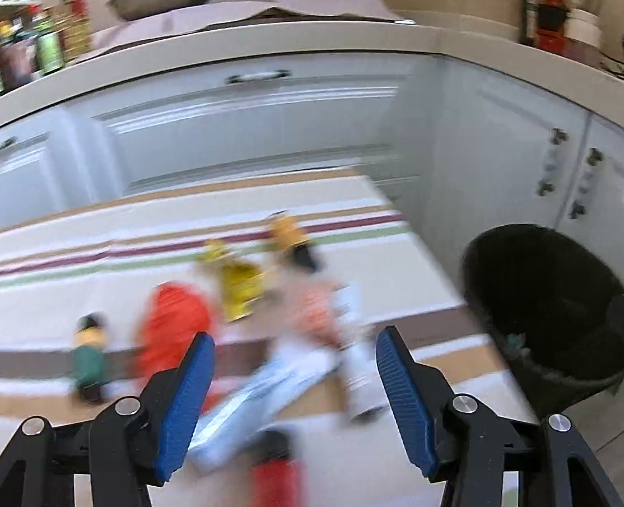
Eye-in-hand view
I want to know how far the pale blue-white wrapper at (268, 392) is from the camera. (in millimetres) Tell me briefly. 165 mm, roughly.
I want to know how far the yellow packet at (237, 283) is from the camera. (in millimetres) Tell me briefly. 244 mm, roughly.
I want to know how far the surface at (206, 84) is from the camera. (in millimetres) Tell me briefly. 569 mm, roughly.
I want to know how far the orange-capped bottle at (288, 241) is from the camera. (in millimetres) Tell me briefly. 275 mm, roughly.
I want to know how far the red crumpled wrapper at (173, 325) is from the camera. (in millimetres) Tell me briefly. 180 mm, roughly.
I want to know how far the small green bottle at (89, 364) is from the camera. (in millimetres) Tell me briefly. 175 mm, roughly.
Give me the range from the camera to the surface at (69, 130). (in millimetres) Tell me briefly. Estimated at 526 mm.
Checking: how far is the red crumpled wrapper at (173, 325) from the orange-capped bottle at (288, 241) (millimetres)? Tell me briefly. Straight line: 123 mm.
